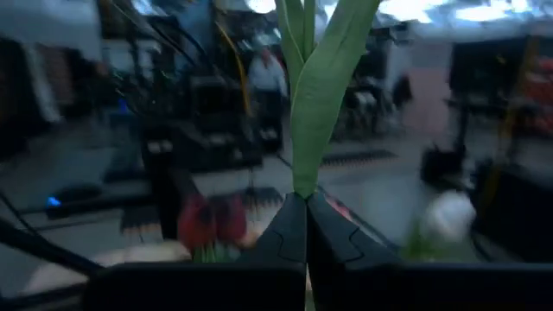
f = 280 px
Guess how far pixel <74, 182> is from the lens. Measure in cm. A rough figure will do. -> 86 cm
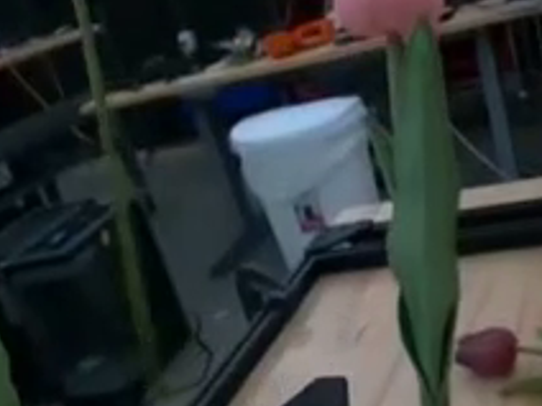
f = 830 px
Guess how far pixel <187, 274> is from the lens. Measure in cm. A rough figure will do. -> 342 cm
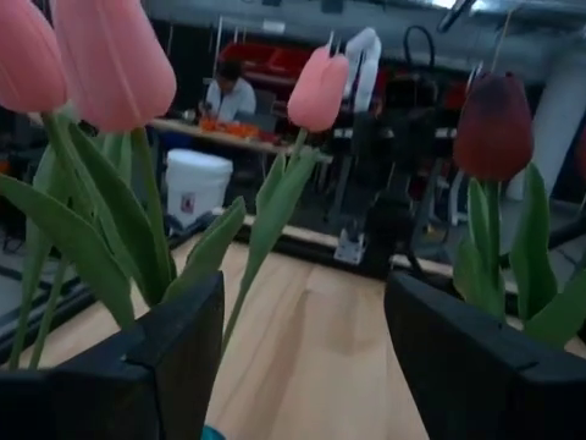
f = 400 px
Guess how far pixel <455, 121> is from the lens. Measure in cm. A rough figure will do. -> 52 cm
